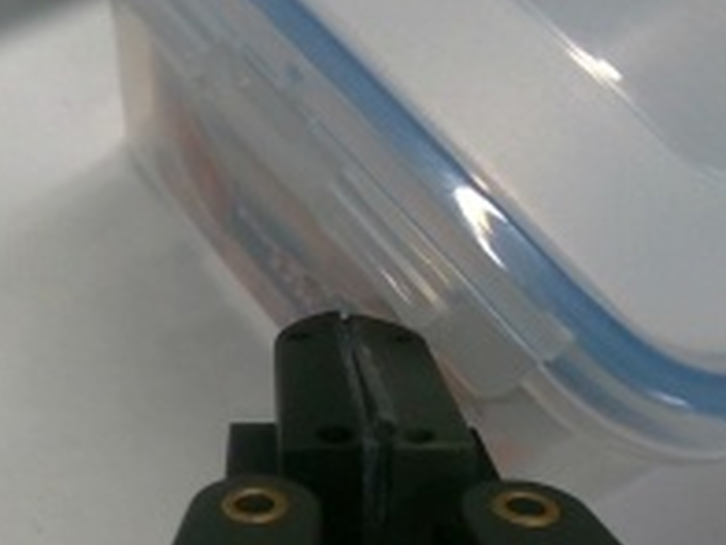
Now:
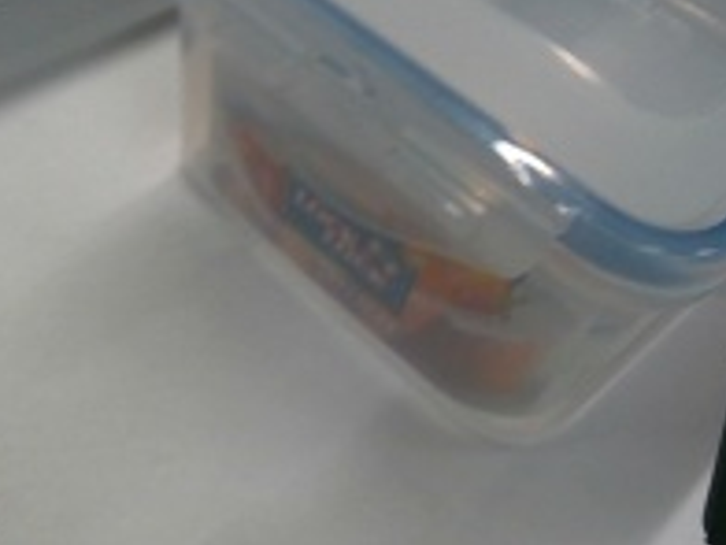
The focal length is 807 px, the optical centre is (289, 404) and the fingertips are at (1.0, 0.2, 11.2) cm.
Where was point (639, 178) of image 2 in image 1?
[669, 275]
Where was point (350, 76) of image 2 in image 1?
[278, 78]
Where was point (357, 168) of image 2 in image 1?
[303, 200]
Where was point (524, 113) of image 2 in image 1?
[511, 152]
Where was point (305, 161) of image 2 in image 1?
[242, 172]
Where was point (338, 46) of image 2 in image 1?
[265, 34]
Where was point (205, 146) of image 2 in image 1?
[147, 123]
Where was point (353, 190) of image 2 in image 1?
[294, 224]
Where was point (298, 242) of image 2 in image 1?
[243, 260]
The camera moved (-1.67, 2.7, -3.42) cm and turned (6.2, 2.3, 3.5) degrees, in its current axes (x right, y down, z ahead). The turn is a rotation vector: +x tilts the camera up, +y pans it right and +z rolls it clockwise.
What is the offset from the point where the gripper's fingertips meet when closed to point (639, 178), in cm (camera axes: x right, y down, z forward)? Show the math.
In image 1: (669, 275)
Lens distortion: small
Without the rotation = (669, 275) rotated by (-6.2, -2.3, -3.5) degrees = (620, 344)
Parallax in y = 344 − 178 = 166 px
Pixels from centre = 344 − 404 = -60 px
Depth = (focal length × move down − pixels from centre × move ahead) ÷ parallax = (807 × 2.7 − (-60) × (-3.42)) ÷ 166 = (2178.9 − 205.2) ÷ 166 = 1973.7 ÷ 166 = 11.9 cm
Right of the camera = (x − centre x) × depth ÷ focal length = (639 − 289) × 11.9 ÷ 807 = 5.2 cm
Down from the camera = (y − centre y) × depth ÷ focal length = (178 − 404) × 11.9 ÷ 807 = -3.3 cm
Offset = (right, down, depth) − fingertips = (5.2, -3.3, 11.9) − (1.0, 0.2, 11.2) = (4.2, -3.5, 0.7) cm
Between the fingers? no
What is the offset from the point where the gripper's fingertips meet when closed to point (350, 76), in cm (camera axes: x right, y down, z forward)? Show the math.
In image 1: (278, 78)
Lens distortion: small
Without the rotation = (278, 78) rotated by (-6.2, -2.3, -3.5) degrees = (230, 177)
Parallax in x = 230 − 350 = -120 px
Pixels from centre = 230 − 289 = -59 px
Depth = (focal length × move right − pixels from centre × move ahead) ÷ parallax = (807 × (-1.67) − (-59) × (-3.42)) ÷ (-120) = (-1347.69 − 201.78) ÷ (-120) = -1549.47 ÷ (-120) = 12.9 cm
Right of the camera = (x − centre x) × depth ÷ focal length = (350 − 289) × 12.9 ÷ 807 = 1.0 cm
Down from the camera = (y − centre y) × depth ÷ focal length = (76 − 404) × 12.9 ÷ 807 = -5.2 cm
Offset = (right, down, depth) − fingertips = (1.0, -5.2, 12.9) − (1.0, 0.2, 11.2) = (0.0, -5.4, 1.7) cm
Between the fingers? no
